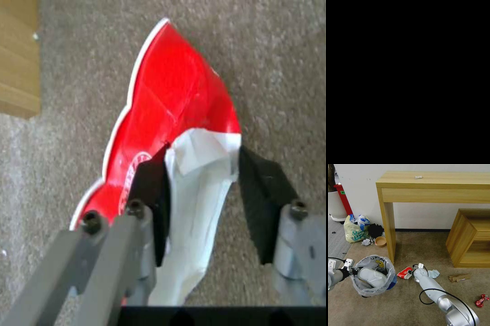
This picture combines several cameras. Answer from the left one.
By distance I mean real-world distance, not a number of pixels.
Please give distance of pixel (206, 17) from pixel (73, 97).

135 mm

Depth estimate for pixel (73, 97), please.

219 mm

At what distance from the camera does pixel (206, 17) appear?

159 mm

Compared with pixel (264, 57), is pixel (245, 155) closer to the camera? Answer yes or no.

Yes

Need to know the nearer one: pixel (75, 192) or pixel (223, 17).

Pixel (223, 17)

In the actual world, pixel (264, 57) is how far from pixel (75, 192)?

179 mm

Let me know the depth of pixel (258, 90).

139 mm

